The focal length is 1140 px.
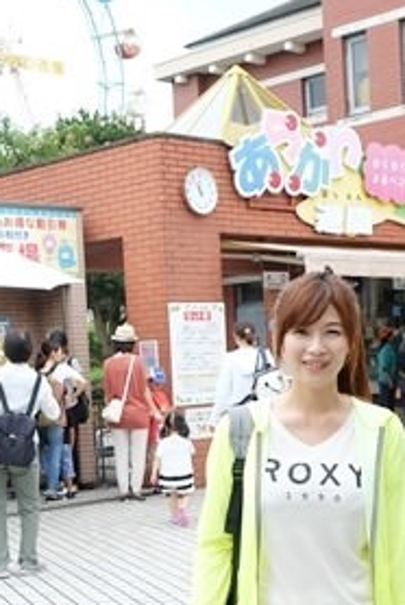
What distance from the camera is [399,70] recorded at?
20.5 metres

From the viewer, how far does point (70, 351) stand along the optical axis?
42.1 ft

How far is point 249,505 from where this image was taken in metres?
2.60

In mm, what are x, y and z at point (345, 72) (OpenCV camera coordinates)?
(2601, -4153, 21498)

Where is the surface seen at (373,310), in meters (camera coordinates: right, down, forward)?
(2.88, 0.14, 19.38)

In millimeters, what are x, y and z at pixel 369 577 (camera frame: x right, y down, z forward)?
(395, 650, 2645)

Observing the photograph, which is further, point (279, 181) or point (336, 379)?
point (279, 181)

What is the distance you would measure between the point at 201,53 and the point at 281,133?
37.5ft

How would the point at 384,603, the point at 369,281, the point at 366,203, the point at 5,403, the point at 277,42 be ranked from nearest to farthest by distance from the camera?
the point at 384,603, the point at 5,403, the point at 366,203, the point at 369,281, the point at 277,42

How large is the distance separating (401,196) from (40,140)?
16710 millimetres

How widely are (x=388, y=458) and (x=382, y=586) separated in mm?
301

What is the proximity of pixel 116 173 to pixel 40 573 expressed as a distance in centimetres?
579

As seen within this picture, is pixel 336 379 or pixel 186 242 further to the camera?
pixel 186 242

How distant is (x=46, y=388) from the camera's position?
8.47 m

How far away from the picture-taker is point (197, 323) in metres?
12.8

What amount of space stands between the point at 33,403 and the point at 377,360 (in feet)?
28.6

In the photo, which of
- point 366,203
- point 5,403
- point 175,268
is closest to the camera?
point 5,403

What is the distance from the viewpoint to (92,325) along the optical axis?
2608cm

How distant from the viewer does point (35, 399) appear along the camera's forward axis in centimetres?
825

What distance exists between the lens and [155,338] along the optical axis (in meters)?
12.6

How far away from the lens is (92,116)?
31360 mm

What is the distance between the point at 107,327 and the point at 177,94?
549 cm

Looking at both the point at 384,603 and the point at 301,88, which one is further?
the point at 301,88
